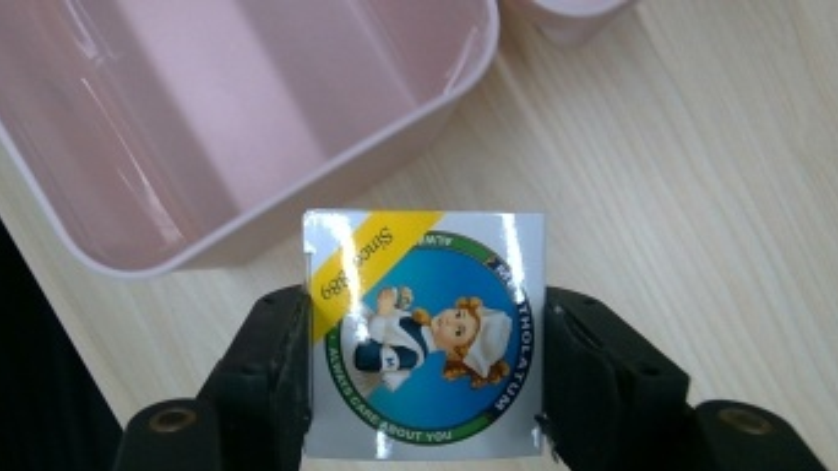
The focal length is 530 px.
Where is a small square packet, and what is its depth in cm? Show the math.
Location: (425, 275)
Endpoints: (425, 212), (425, 459)
Apparent size = 459 - 212 = 247 px
Physical size ≈ 4.6 cm
Depth = focal length · physical size / apparent size = 530 · 4.6 / 247 = 9.9 cm
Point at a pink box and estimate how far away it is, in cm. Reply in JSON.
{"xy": [194, 116], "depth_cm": 29.0}
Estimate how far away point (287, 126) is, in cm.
29.1
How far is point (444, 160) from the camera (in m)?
0.295
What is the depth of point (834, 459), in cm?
30.6
